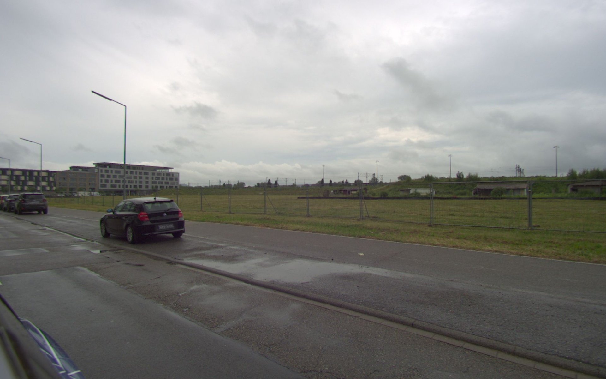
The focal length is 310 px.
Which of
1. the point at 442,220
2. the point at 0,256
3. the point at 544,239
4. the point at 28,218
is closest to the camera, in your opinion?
the point at 0,256

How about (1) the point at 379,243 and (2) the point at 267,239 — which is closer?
(1) the point at 379,243

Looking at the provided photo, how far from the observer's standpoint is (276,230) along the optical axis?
42.2 feet

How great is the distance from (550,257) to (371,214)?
1303 centimetres

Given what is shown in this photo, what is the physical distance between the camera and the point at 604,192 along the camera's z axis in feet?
178

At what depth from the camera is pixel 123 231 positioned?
1002cm

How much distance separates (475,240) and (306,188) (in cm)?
1035

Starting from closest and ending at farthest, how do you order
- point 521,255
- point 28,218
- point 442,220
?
1. point 521,255
2. point 442,220
3. point 28,218

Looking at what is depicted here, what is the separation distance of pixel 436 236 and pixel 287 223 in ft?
22.1

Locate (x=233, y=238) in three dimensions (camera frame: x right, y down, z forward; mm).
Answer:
(-2272, 1693, 10941)

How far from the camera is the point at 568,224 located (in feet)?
44.3

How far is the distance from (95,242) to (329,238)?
8.28 m

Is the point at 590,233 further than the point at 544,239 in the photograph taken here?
Yes

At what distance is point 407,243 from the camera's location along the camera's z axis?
9171 millimetres

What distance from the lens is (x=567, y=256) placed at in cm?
723

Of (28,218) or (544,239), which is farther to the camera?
(28,218)

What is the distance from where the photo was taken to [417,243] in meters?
9.20

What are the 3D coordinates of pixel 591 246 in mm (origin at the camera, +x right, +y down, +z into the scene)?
(7639, 1477, 8194)

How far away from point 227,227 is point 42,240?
6.67 m

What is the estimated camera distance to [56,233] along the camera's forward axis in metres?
14.0

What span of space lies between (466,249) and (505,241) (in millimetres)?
2260

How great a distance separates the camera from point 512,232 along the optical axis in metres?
11.9

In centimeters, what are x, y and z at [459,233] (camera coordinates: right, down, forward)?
(569, 154, 1111)
